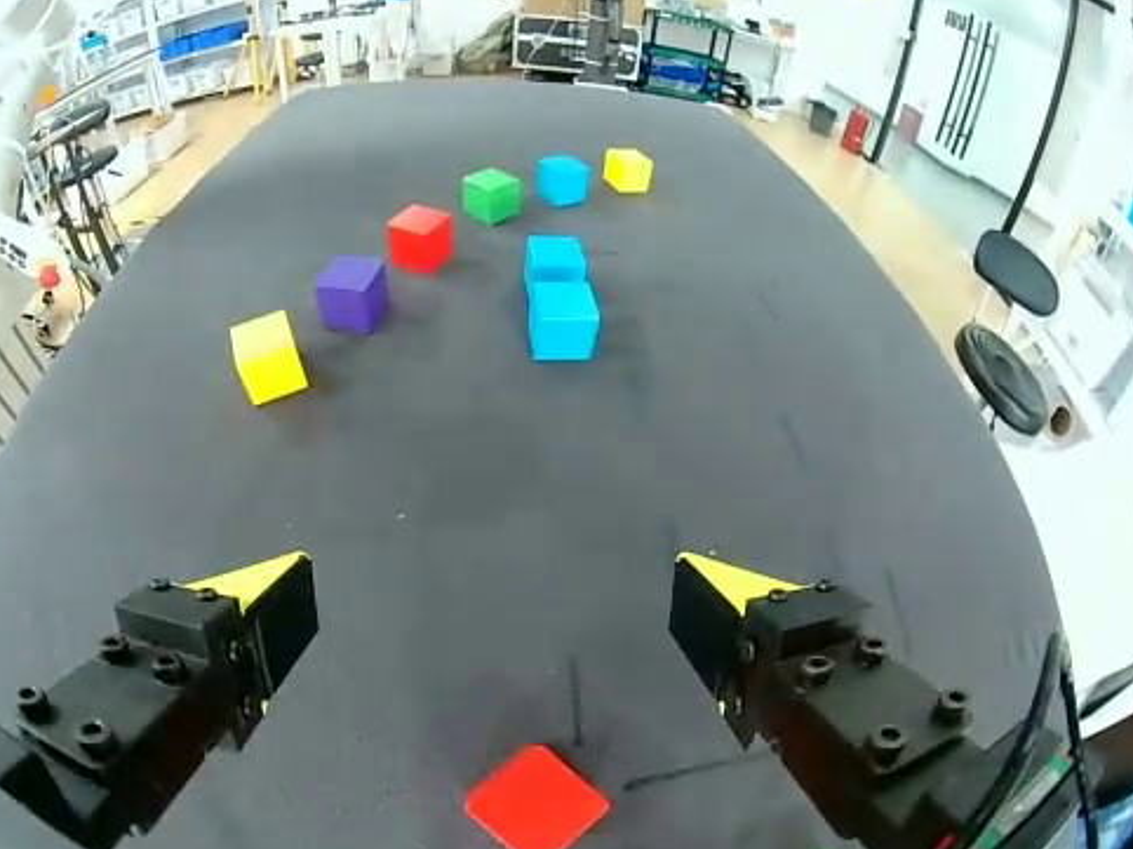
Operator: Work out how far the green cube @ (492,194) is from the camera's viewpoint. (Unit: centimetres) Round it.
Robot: 33 cm
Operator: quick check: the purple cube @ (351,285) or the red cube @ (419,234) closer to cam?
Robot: The purple cube
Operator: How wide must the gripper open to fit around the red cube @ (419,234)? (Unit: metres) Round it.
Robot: 0.04 m
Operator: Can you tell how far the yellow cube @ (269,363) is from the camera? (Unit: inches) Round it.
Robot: 8 in
